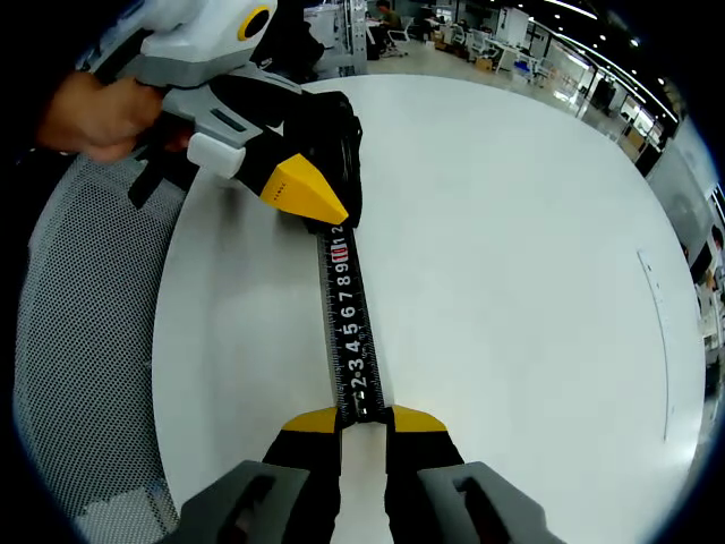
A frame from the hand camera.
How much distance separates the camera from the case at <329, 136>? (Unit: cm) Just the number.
13.3
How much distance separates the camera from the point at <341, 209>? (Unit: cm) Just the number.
13.4
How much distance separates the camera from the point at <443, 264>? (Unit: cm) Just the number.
15.5
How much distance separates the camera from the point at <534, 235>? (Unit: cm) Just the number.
16.3
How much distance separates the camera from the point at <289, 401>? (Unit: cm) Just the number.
12.6
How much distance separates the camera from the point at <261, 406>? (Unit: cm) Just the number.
12.5
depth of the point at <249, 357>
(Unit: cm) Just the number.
13.6
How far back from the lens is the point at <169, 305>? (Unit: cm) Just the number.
15.1
